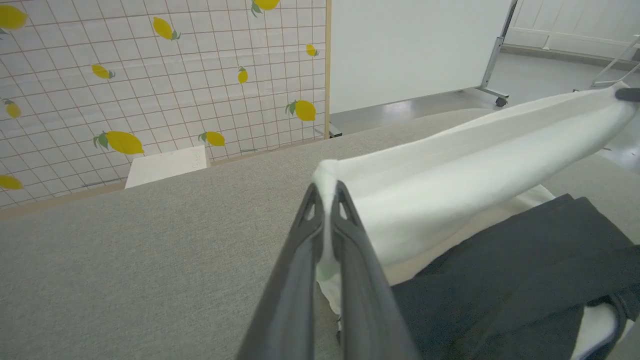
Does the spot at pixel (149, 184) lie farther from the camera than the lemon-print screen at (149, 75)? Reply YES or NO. NO
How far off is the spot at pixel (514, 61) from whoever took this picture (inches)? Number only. 90.8
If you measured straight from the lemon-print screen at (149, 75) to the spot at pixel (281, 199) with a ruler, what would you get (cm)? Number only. 62.9
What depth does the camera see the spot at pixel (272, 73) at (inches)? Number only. 31.9
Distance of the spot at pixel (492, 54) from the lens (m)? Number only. 1.417
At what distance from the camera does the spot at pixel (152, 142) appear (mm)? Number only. 784
